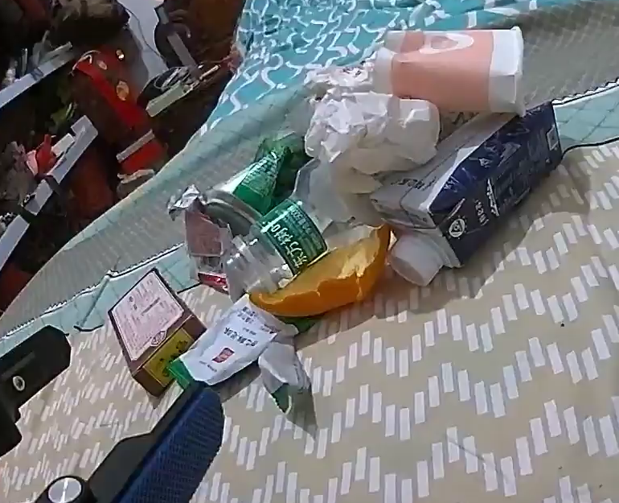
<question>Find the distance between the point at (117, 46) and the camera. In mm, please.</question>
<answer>About 2232mm.</answer>
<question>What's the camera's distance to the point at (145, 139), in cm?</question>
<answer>Maybe 214.7cm.</answer>
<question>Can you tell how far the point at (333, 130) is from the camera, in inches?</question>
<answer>It's about 9.6in away.</answer>
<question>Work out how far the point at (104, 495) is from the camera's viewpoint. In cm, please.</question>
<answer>7.4cm, roughly.</answer>
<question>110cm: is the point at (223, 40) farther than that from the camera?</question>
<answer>yep</answer>
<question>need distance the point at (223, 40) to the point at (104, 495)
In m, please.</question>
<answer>I'd say 2.430m.</answer>
